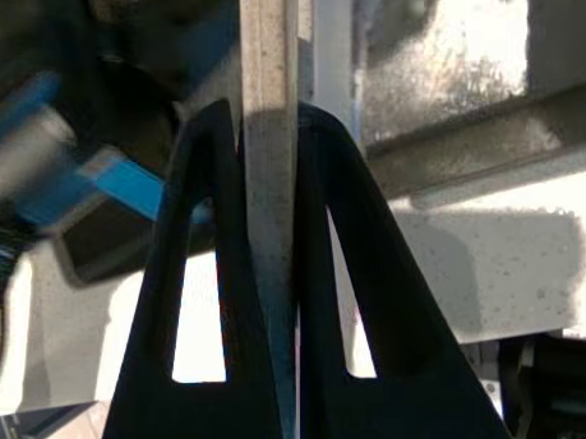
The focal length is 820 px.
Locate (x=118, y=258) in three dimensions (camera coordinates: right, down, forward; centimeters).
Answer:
(-16.2, 3.5, 74.7)

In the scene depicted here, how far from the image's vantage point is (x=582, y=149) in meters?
0.528

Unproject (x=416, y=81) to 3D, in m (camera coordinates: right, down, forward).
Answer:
(0.101, -0.117, 0.698)

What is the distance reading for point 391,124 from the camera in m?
0.717

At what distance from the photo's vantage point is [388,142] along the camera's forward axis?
2.351ft

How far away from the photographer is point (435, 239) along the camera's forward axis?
22.22 inches

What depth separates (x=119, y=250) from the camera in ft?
2.480

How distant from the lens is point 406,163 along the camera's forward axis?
0.664 metres

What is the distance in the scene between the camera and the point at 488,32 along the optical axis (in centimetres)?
65.9

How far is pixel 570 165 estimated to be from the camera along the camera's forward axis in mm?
528

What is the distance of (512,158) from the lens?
565 millimetres
